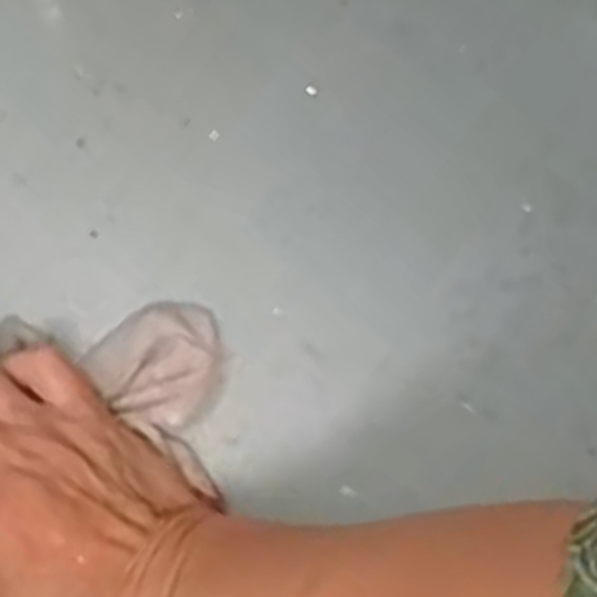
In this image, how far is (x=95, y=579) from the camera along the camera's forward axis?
0.437 m

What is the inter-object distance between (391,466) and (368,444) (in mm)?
13

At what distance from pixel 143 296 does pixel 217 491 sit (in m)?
0.088

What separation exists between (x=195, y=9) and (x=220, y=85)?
0.142ft

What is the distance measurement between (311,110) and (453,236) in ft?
0.281

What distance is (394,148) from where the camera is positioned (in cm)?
56.1

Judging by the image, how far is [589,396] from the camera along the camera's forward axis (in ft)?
1.721

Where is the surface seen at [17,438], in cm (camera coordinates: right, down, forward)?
(-10.1, 5.0, 44.7)

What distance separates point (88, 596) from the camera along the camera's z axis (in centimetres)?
43.5

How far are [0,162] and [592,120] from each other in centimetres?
26.3

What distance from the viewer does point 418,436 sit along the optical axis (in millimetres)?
517

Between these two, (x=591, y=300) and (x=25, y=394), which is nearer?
(x=25, y=394)

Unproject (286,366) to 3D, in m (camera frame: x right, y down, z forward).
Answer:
(-0.005, 0.028, 0.526)

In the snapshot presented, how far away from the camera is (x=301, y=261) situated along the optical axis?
1.778 feet

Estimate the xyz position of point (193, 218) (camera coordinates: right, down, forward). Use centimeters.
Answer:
(-4.6, -3.5, 54.4)

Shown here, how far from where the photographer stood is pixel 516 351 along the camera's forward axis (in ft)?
1.743

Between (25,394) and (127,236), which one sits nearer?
(25,394)

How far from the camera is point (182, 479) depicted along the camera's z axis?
0.483m

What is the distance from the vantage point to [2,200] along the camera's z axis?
21.31 inches

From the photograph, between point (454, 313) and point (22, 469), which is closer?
point (22, 469)

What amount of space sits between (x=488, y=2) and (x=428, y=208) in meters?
0.105
